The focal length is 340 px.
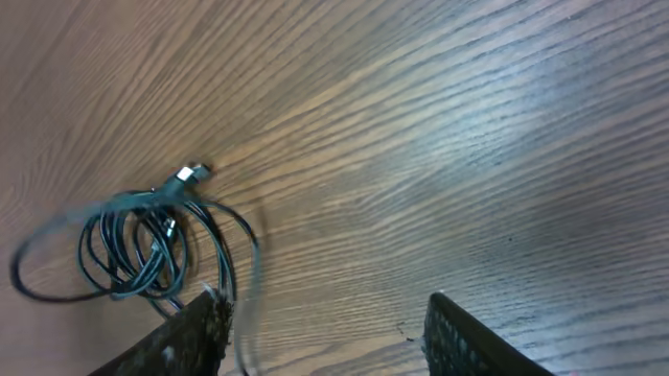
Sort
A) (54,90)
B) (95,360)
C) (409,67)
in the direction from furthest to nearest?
(95,360)
(54,90)
(409,67)

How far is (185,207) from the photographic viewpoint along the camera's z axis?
29.1cm

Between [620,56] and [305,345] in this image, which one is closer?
[620,56]

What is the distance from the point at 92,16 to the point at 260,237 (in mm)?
284

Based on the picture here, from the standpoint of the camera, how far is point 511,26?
16.7 centimetres

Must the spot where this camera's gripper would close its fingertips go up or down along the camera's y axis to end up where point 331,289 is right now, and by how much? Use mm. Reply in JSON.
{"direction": "down", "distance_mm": 38}

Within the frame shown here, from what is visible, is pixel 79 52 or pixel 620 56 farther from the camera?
pixel 79 52

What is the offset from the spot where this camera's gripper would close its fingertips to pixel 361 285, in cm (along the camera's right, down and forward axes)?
(2.0, 3.1, 13.1)

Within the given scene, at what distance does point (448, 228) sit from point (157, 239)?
0.817 ft

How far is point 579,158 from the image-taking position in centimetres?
16.1

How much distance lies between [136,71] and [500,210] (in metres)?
0.32

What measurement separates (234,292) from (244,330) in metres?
0.03

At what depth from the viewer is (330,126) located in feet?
0.73

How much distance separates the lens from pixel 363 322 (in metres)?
0.23

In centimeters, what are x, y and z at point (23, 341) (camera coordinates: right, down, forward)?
(-46.9, 23.6, 51.3)

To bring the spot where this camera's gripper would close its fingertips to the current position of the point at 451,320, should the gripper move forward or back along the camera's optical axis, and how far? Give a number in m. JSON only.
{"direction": "back", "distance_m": 0.017}

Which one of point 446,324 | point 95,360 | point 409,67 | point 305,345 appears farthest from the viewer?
point 95,360

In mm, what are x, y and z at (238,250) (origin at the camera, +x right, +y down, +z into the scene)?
(-75, 52, 275)

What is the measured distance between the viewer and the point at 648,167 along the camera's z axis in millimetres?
150

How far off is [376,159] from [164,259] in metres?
0.22

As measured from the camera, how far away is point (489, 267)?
0.19 m

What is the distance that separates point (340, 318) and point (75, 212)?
347mm

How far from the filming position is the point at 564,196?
0.17 meters

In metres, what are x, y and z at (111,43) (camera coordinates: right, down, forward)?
(-0.211, -0.137, 0.322)

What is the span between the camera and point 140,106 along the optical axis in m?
0.31

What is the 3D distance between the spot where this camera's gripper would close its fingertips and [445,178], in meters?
0.12

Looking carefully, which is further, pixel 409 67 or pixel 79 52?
pixel 79 52
